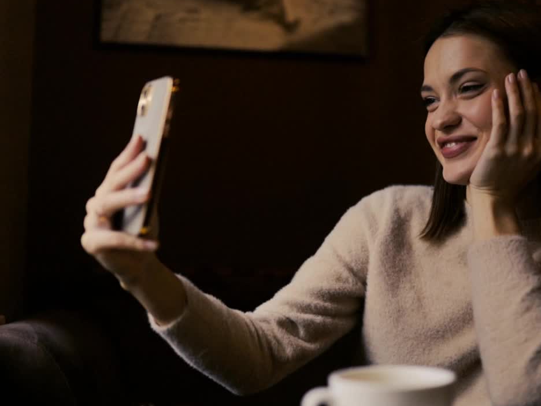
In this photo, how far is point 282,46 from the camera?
229 centimetres

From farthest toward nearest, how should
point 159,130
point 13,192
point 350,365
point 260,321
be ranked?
point 13,192, point 350,365, point 260,321, point 159,130

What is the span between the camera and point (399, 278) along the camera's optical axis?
1295 mm

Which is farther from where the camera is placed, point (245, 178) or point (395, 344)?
point (245, 178)

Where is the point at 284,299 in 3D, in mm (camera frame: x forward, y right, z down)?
(1255, 26, 173)

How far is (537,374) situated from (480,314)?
11cm

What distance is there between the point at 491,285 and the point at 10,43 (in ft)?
4.83

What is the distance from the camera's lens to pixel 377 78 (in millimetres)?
2354

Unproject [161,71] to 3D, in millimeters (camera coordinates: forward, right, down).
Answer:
(2247, -347, -419)

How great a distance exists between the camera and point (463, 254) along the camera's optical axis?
1.30 meters

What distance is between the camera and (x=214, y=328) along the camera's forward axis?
1021 millimetres

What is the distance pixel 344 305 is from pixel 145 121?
2.12 ft

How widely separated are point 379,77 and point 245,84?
0.46 m

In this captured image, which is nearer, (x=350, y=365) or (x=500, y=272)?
(x=500, y=272)

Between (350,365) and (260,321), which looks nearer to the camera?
(260,321)

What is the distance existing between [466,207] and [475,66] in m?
0.29

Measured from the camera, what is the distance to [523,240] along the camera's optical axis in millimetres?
1021

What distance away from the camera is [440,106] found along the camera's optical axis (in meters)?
1.23

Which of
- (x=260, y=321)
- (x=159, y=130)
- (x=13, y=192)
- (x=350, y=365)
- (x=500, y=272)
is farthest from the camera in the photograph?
(x=13, y=192)

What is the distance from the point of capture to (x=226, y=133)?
7.51ft

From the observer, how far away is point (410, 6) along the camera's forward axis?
2.37m

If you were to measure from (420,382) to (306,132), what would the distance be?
68.5 inches

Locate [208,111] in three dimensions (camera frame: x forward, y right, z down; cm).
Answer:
(228, -20, -30)
